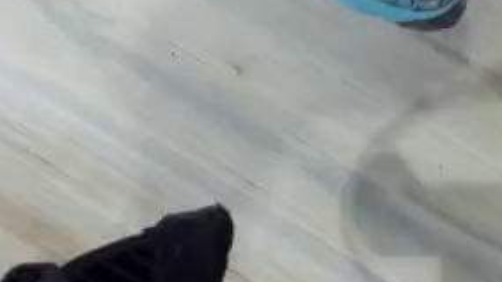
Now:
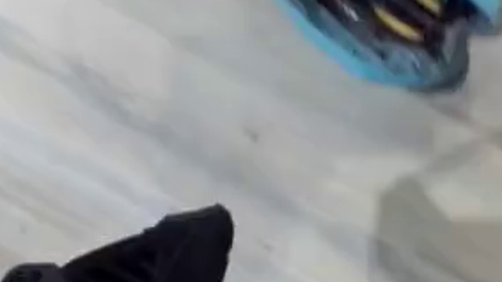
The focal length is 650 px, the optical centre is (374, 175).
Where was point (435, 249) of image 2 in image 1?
[423, 191]
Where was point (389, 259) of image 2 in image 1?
[375, 199]
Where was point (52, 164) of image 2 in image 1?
[23, 90]
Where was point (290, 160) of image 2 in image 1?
[275, 94]
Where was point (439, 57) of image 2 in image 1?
out of view
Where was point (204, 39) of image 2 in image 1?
out of view
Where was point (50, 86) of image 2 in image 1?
[20, 6]
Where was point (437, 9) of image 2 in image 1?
out of view
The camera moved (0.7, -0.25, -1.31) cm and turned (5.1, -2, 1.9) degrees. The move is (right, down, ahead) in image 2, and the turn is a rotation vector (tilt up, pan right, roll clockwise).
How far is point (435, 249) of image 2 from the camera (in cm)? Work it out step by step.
Same point in image 1: (423, 191)
Lens distortion: small
Without the rotation = (423, 191) rotated by (-5.1, 2, -1.9) degrees = (448, 247)
Shift in x = 448 − 435 = 13 px
Pixels from centre = 448 − 374 = 74 px
Depth = (focal length × move right − pixels from centre × move ahead) / shift = (650 × 0.7 − 74 × (-1.31)) / 13 = (455 − (-96.94)) / 13 = 551.94 / 13 = 42.5 cm
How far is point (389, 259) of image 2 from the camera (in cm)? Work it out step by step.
Same point in image 1: (375, 199)
Lens distortion: small
Without the rotation = (375, 199) rotated by (-5.1, 2, -1.9) degrees = (400, 257)
Shift in x = 400 − 389 = 11 px
Pixels from centre = 400 − 374 = 26 px
Depth = (focal length × move right − pixels from centre × move ahead) / shift = (650 × 0.7 − 26 × (-1.31)) / 11 = (455 − (-34.06)) / 11 = 489.06 / 11 = 44.5 cm
